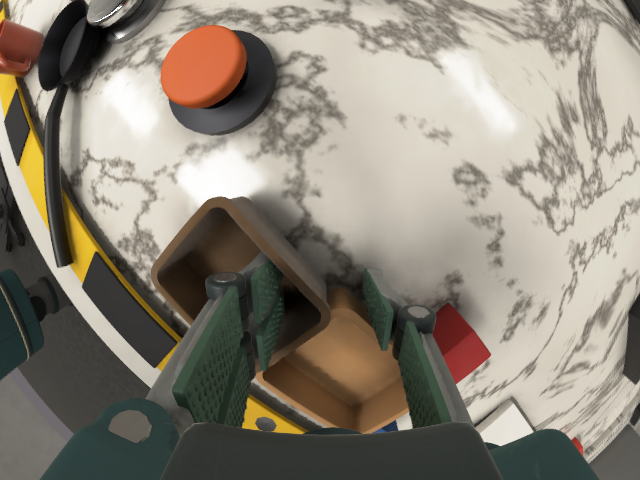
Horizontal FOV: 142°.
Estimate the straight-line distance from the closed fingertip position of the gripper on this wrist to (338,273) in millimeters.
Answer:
33

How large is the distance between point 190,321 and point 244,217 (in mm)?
86

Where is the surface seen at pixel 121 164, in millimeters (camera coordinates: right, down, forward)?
(-183, -69, 182)

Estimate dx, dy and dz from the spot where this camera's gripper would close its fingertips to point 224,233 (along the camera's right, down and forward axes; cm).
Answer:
(-7.6, -4.3, 2.0)

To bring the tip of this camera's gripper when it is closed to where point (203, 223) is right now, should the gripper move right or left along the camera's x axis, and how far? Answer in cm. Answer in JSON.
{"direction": "left", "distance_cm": 7.6}

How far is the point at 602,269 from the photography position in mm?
194

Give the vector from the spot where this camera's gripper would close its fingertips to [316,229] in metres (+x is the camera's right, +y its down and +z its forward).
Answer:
(-0.005, -0.046, 0.020)

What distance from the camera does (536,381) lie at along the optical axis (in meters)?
0.233

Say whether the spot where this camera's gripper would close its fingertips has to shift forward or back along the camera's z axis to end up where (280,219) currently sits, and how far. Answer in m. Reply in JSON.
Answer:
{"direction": "forward", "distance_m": 0.019}

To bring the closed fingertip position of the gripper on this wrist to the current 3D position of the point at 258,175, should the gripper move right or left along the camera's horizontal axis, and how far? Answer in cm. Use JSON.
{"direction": "left", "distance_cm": 4.8}

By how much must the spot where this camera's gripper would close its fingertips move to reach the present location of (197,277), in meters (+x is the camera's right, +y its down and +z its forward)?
(-0.102, -0.007, 0.022)

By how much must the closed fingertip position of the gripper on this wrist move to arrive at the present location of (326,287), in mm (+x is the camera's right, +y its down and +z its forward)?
(3, 0, 31)

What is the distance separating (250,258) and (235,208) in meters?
0.065

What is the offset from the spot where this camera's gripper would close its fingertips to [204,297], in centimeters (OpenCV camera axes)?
(-9.2, 0.7, 1.3)

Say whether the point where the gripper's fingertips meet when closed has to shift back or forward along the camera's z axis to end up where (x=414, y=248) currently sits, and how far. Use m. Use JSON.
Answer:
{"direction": "forward", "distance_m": 0.022}

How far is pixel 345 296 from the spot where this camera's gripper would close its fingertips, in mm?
19

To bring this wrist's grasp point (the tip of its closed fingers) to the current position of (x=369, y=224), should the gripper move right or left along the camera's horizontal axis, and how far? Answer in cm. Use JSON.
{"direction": "right", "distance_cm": 3.5}

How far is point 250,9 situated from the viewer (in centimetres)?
15.0

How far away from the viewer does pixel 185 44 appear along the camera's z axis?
0.119 meters

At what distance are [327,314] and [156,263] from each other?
0.387 ft
